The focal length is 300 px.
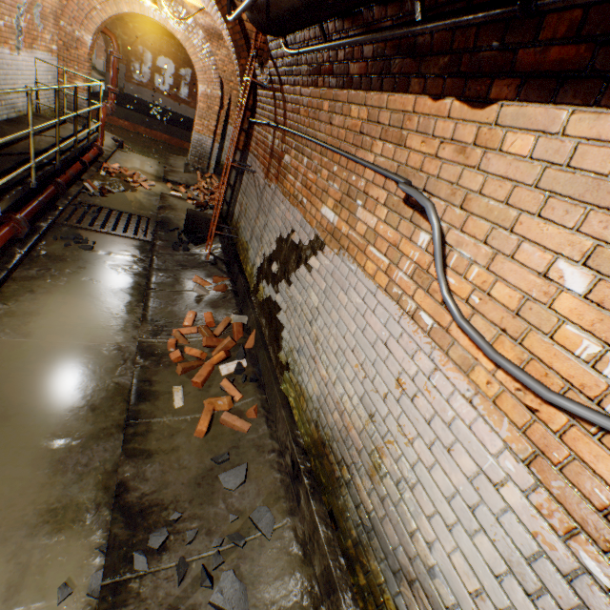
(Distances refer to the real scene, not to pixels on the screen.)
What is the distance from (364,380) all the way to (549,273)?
1296 mm

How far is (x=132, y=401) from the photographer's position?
10.5 feet

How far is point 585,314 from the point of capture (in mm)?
1081

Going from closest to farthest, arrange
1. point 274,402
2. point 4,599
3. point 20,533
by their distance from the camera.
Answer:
point 4,599, point 20,533, point 274,402

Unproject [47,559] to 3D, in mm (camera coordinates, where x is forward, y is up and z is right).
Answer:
(2125, -1770, -1796)

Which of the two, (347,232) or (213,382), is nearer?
(347,232)

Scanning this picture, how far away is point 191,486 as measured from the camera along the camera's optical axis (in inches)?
105

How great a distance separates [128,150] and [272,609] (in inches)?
1012

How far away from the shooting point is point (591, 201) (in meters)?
1.06

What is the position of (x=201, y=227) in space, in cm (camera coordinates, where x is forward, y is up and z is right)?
(695, 177, -236)

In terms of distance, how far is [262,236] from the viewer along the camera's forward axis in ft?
15.3

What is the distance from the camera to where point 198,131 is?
11.0 metres

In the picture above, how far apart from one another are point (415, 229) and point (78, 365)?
3784 millimetres

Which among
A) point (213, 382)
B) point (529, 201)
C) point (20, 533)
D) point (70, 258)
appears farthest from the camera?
point (70, 258)

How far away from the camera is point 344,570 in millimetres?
2088

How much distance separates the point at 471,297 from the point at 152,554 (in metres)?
2.78

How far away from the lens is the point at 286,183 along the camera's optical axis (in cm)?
398

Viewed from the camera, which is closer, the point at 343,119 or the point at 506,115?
the point at 506,115

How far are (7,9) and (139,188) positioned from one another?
12.9 feet

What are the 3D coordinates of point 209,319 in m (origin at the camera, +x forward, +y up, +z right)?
(4.40, -0.21, -1.38)

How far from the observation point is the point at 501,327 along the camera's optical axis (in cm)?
135

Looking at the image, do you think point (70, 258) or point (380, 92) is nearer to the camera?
point (380, 92)

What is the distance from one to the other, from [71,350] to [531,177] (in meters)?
4.47
